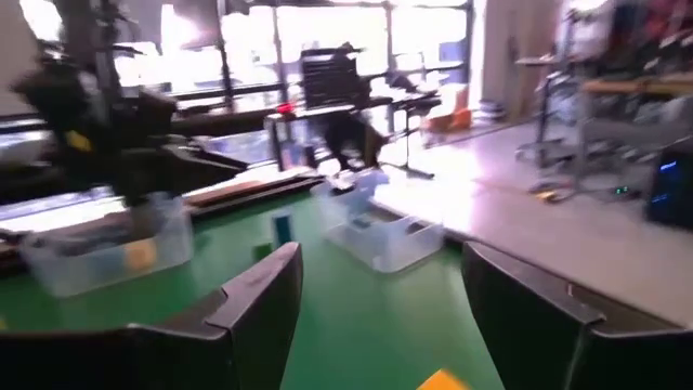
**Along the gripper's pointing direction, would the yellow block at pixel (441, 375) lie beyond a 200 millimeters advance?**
no

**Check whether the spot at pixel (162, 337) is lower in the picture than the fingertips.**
yes

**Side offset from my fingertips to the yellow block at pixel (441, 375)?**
2.7 inches right

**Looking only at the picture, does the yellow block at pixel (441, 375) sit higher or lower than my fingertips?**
lower

